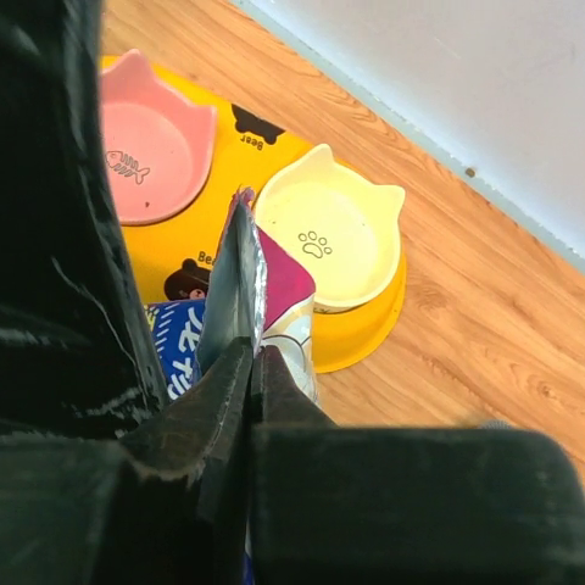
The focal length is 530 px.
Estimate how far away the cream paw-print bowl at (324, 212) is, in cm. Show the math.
Actual span ≈ 12.6 cm
Opposite edges: (299, 159), (384, 286)
Span in the image = sqrt((384 - 299)^2 + (286 - 159)^2) = 153 px
Depth = focal length * actual span / span in the image = 530 * 12.6 / 153 = 43.6 cm
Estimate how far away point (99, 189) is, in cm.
7.7
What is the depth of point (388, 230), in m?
0.450
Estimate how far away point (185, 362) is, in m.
0.216
